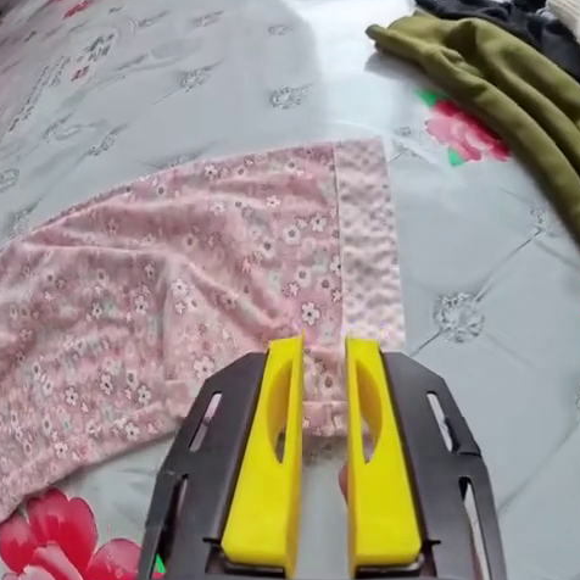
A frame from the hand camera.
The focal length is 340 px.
**Is the point at (352,82) located more distant from the camera compared to the point at (483,98)? Write 1 for yes and 0 for no.**
1

**I'm wondering how far the point at (143,256) is from the point at (483,98). (in cm)**
28.6 centimeters.

**Going by depth from the camera, is the point at (46,121) the nearer one relative to the point at (311,134)? Write 1 for yes and 0 for no.**
0

**I want to know how far the point at (501,93) is from the camera. (in cm)**
22.4 centimeters.

**I want the one farther from the camera, the point at (143,256) or the point at (146,59).**
The point at (146,59).

